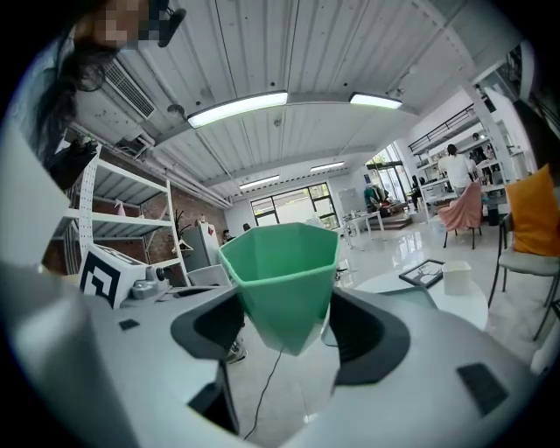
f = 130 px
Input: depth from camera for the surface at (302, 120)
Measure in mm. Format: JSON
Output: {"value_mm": 2133}
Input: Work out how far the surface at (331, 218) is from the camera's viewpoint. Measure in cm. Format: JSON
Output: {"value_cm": 472.8}
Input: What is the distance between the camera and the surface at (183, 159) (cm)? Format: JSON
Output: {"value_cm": 212.6}
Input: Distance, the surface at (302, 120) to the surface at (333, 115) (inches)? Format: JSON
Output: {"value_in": 26.7}
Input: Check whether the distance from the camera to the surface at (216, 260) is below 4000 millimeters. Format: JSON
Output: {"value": true}
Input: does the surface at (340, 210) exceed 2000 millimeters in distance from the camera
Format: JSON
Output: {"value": true}
